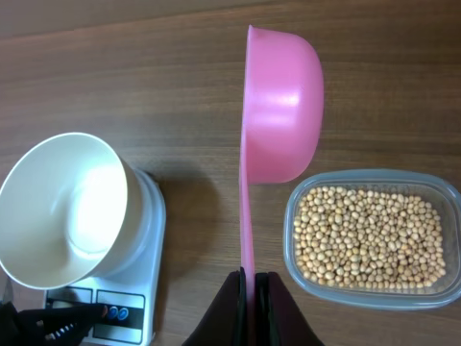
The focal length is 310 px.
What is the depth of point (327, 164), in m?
0.378
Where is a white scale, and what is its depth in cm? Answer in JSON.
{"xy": [125, 289], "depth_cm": 36.8}
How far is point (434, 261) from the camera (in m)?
0.291
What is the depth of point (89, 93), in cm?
49.9
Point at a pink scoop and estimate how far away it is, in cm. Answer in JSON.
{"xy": [284, 89], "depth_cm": 11.6}
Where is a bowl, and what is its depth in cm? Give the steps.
Pixel: (406, 183)
Opposite edges: (379, 169), (379, 308)
Span in the image = 308 - 169 = 139 px
Actual span ~ 12.1 cm
Distance from the camera = focal length * actual span / span in the image = 310 * 12.1 / 139 = 27.0 cm
